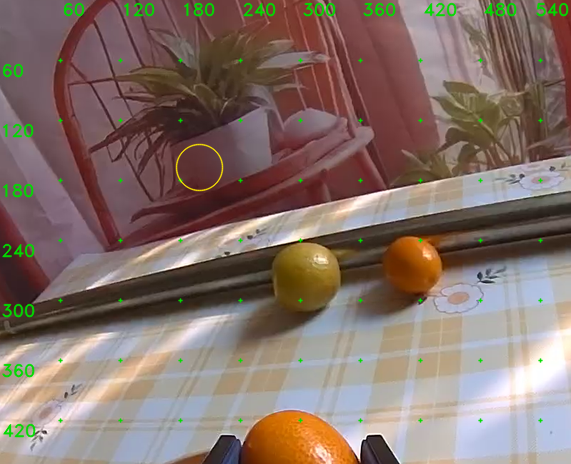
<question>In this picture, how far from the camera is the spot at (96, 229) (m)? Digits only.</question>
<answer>0.753</answer>
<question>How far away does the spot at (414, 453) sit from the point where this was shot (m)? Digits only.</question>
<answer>0.230</answer>
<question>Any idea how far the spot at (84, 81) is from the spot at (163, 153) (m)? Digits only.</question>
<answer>0.154</answer>
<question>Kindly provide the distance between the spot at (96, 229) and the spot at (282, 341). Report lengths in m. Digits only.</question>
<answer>0.493</answer>
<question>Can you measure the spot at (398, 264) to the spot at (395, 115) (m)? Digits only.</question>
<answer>0.549</answer>
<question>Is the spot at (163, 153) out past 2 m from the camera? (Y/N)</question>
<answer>N</answer>
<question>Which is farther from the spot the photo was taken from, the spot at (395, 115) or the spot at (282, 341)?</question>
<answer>spot at (395, 115)</answer>
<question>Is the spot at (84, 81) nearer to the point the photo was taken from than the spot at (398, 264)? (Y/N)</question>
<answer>N</answer>
